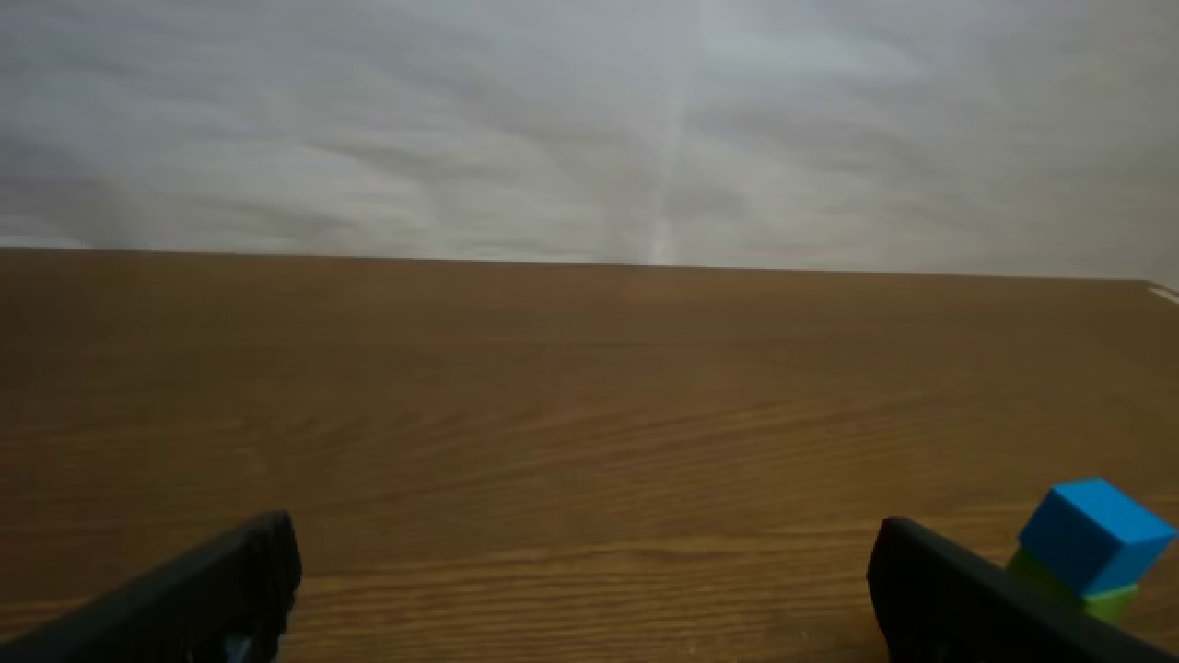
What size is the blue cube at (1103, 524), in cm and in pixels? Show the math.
Physical size ≈ 3.7 cm
Opposite edges: (1059, 577), (1128, 495)
Size in pixels = √((1128 - 1059)² + (577 - 495)²) = 107 px
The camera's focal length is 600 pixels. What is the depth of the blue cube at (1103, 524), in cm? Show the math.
Depth = focal length × physical size / size in pixels = 600 × 3.7 / 107 = 20.7 cm
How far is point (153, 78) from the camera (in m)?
0.495
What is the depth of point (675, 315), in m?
0.582
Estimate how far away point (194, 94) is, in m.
0.507
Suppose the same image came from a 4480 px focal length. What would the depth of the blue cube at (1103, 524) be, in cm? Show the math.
Depth = focal length × physical size / size in pixels = 4480 × 3.7 / 107 = 154.9 cm
